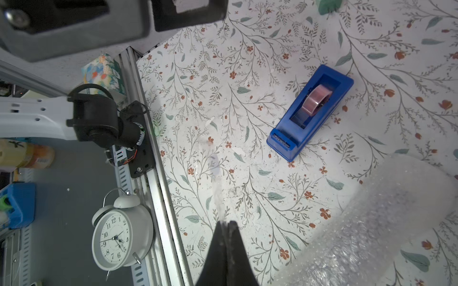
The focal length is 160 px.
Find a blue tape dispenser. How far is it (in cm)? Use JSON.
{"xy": [328, 85], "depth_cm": 26.9}
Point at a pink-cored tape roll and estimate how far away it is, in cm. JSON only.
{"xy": [317, 98], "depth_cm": 24.8}
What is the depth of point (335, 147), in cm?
29.5
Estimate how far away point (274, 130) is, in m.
0.271
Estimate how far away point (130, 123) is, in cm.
38.5
